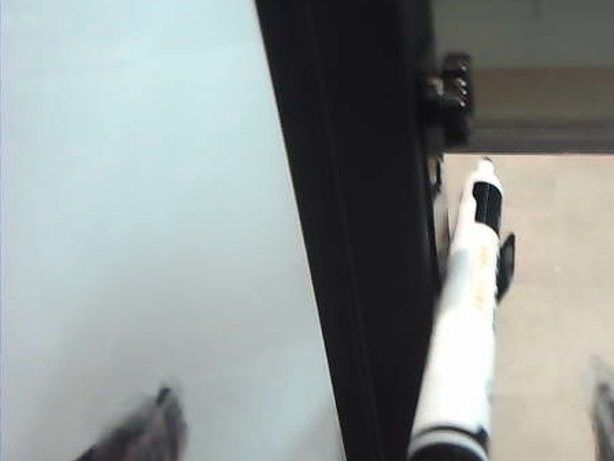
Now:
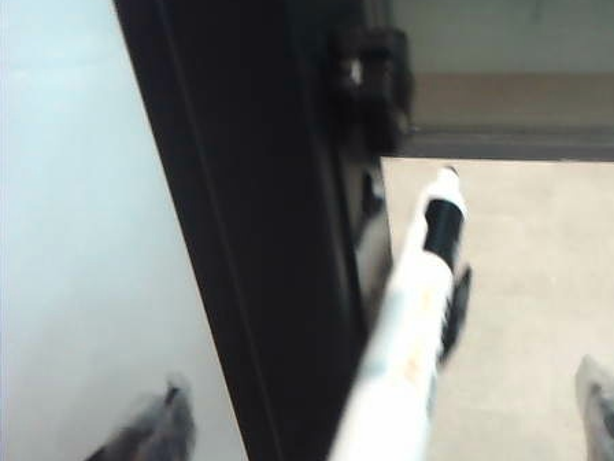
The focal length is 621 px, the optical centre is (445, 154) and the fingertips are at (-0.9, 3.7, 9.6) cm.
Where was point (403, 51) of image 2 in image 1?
[469, 69]
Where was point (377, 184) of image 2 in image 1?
[444, 169]
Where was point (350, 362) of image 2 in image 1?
[430, 301]
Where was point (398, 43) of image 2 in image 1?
[464, 63]
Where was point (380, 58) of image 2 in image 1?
[454, 76]
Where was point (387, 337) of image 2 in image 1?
[458, 280]
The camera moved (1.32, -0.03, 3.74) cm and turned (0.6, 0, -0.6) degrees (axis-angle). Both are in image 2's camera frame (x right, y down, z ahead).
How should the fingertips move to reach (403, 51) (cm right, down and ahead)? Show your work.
In image 1: (469, 69)
Lens distortion: small
Without the rotation = (469, 69) rotated by (-0.6, 0, 0.6) degrees = (470, 76)
Shift in x = 470 − 403 = 67 px
Pixels from centre = 470 − 445 = 25 px
Depth = (focal length × move right − pixels from centre × move ahead) ÷ shift = (621 × 1.32 − 25 × 3.74) ÷ 67 = (819.72 − 93.5) ÷ 67 = 726.22 ÷ 67 = 10.8 cm
Right of the camera = (x − centre x) × depth ÷ focal length = (403 − 445) × 10.8 ÷ 621 = -0.7 cm
Down from the camera = (y − centre y) × depth ÷ focal length = (51 − 154) × 10.8 ÷ 621 = -1.8 cm
Offset = (right, down, depth) − fingertips = (-0.7, -1.8, 10.8) − (-0.9, 3.7, 9.6) = (0.2, -5.5, 1.2) cm
Would the fingertips close on that exact spot? no
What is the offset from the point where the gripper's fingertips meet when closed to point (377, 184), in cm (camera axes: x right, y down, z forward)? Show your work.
In image 1: (444, 169)
Lens distortion: small
Without the rotation = (444, 169) rotated by (-0.6, 0, 0.6) degrees = (444, 175)
Shift in x = 444 − 377 = 67 px
Pixels from centre = 444 − 445 = -1 px
Depth = (focal length × move right − pixels from centre × move ahead) ÷ shift = (621 × 1.32 − (-1) × 3.74) ÷ 67 = (819.72 − (-3.74)) ÷ 67 = 823.46 ÷ 67 = 12.3 cm
Right of the camera = (x − centre x) × depth ÷ focal length = (377 − 445) × 12.3 ÷ 621 = -1.3 cm
Down from the camera = (y − centre y) × depth ÷ focal length = (184 − 154) × 12.3 ÷ 621 = 0.6 cm
Offset = (right, down, depth) − fingertips = (-1.3, 0.6, 12.3) − (-0.9, 3.7, 9.6) = (-0.4, -3.1, 2.7) cm
Would the fingertips close on that exact spot? no
